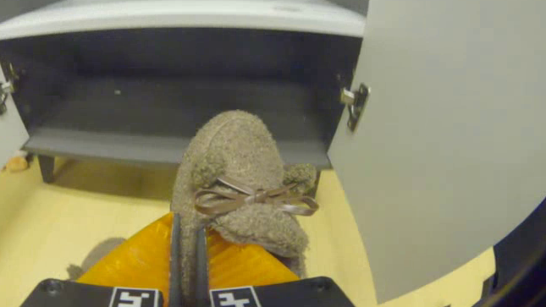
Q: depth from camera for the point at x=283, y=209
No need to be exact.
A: ~5 inches
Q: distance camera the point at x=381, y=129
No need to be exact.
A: ~10 inches
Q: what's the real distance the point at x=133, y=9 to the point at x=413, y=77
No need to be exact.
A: ~11 inches
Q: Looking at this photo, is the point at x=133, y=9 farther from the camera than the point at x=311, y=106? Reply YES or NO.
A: NO
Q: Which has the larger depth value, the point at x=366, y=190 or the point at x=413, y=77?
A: The point at x=366, y=190
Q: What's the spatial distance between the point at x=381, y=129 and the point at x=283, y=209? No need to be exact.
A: ~7 inches
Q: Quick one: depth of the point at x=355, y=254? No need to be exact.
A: ~16 inches
